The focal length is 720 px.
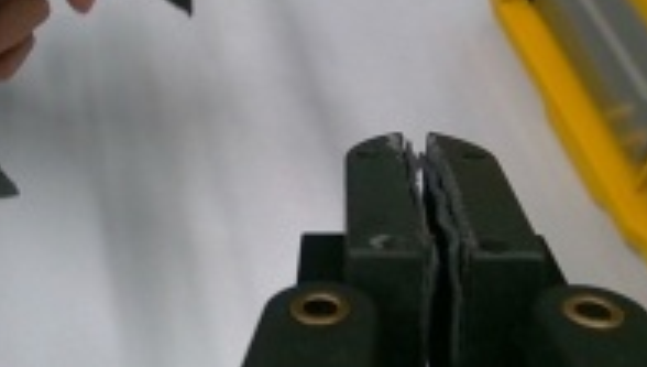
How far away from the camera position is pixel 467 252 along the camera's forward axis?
7.6 centimetres

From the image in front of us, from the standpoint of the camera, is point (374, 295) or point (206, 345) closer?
point (374, 295)

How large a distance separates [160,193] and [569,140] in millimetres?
204

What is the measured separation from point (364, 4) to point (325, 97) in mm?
66

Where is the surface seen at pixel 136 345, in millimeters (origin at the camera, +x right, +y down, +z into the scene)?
(-85, 73, 335)

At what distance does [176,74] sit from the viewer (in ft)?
1.313

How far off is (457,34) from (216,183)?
0.510 ft

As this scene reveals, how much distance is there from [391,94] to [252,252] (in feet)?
0.366

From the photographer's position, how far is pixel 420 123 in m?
0.371

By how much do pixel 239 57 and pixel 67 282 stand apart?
0.148 meters

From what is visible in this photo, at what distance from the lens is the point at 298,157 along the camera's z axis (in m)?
0.370

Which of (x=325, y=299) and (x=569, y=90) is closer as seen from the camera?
(x=325, y=299)

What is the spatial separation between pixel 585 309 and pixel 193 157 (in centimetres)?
32.0

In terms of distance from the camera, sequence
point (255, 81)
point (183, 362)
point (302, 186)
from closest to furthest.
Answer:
point (183, 362), point (302, 186), point (255, 81)

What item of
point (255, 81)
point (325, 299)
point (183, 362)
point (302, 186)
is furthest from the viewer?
point (255, 81)

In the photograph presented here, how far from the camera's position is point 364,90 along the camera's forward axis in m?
0.384

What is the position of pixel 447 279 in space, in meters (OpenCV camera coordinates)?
(0.014, 0.011, 0.083)

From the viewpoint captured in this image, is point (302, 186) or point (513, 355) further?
point (302, 186)

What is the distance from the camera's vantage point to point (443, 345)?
0.083 meters

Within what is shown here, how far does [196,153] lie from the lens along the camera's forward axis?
14.82 inches

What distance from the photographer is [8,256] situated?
0.361 m

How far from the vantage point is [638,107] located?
0.293 m

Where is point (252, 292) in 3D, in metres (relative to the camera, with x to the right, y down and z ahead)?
(-0.033, 0.050, 0.340)
